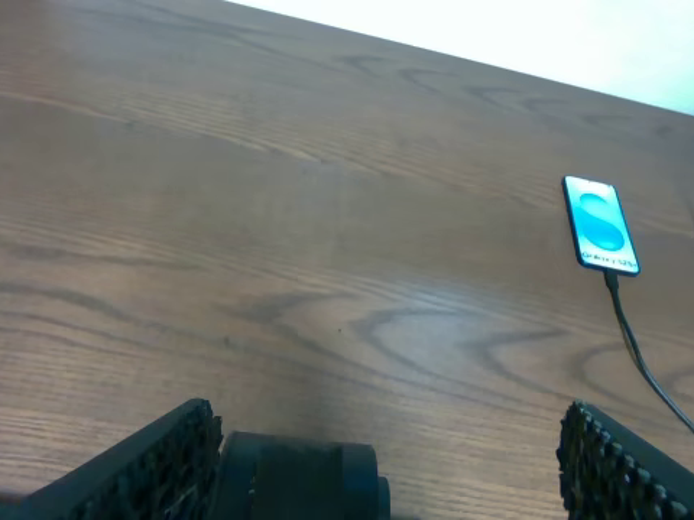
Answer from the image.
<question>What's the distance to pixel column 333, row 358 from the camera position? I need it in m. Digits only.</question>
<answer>0.404</answer>
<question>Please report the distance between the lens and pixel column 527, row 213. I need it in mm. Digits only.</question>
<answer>555</answer>
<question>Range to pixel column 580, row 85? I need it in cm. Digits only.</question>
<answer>79.0</answer>
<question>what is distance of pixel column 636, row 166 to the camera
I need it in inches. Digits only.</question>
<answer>25.8</answer>
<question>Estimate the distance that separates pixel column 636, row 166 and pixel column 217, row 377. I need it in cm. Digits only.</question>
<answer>64.2</answer>
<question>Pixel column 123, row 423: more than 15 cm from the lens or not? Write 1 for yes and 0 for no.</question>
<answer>1</answer>
